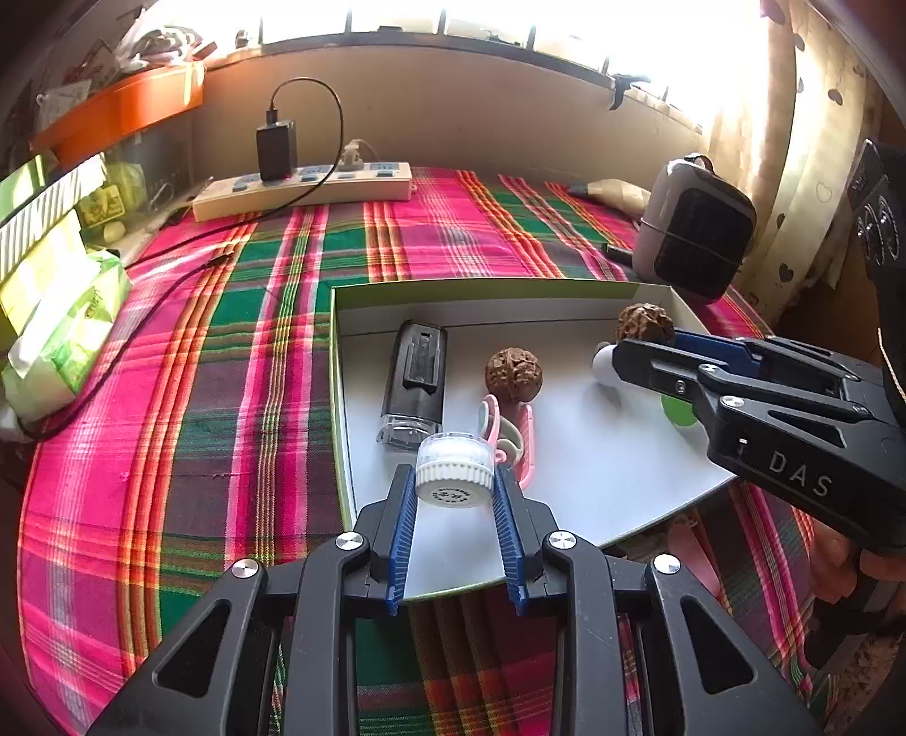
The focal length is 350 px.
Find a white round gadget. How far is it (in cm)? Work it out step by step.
Pixel: (454, 466)
Edge pixels: (415, 470), (492, 470)
Span in pixels = 492 - 415 = 77 px
True span ≈ 2.6 cm
Distance from the camera = focal length * true span / span in pixels = 350 * 2.6 / 77 = 11.8 cm
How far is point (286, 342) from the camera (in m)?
0.19
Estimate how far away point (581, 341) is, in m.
0.22
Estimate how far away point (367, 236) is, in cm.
27.0
